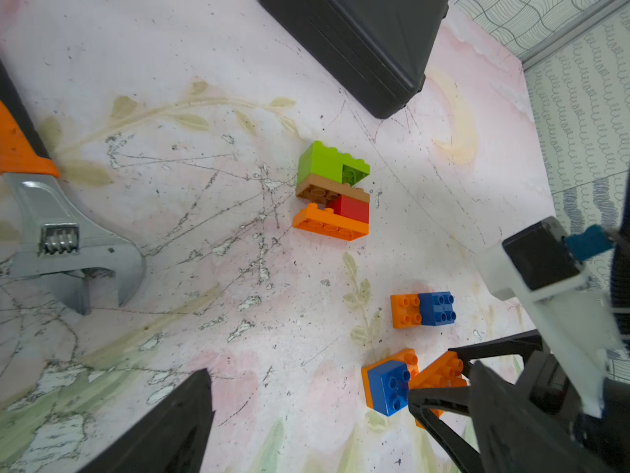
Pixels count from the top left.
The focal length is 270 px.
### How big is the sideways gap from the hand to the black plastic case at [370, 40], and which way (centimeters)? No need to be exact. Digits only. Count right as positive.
3

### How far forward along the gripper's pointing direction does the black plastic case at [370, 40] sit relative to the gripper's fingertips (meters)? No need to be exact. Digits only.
0.25

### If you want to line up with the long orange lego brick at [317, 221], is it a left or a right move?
left

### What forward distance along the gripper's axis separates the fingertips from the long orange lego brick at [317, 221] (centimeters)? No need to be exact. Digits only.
14

